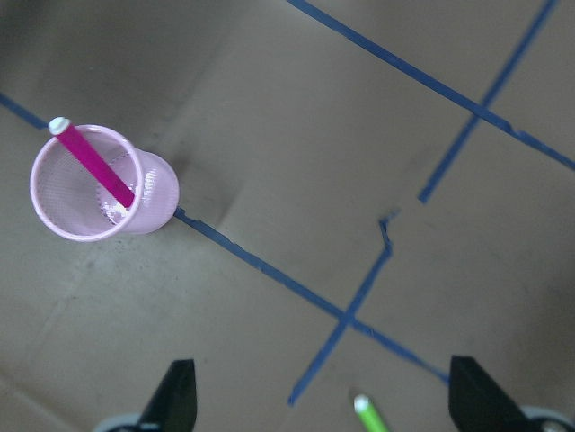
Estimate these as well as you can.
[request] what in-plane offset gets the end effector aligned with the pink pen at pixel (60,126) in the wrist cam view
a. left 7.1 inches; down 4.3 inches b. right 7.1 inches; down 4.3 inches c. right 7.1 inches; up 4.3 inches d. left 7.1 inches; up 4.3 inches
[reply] d.
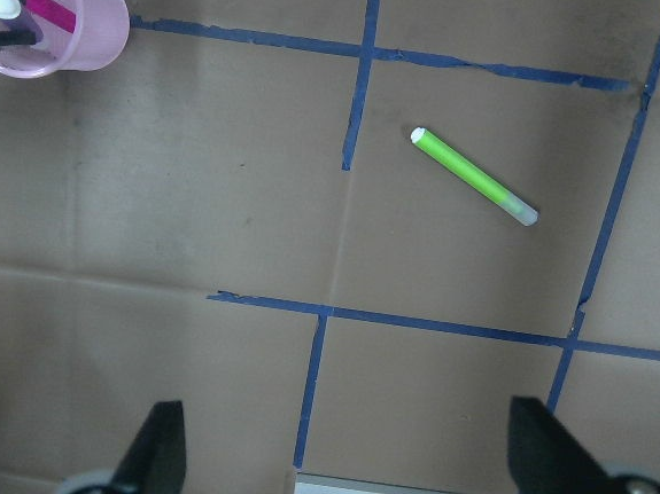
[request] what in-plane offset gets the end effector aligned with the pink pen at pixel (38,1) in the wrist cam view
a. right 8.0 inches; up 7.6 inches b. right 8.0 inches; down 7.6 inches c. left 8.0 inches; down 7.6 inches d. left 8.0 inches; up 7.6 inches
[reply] d.
